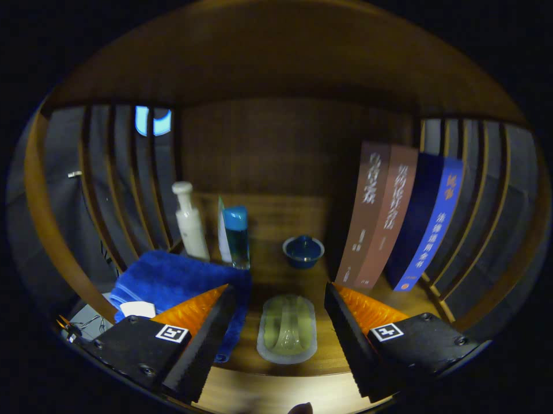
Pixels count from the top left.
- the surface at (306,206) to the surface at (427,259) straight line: 274mm
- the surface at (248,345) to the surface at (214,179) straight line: 372mm
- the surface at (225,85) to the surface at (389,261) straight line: 469mm
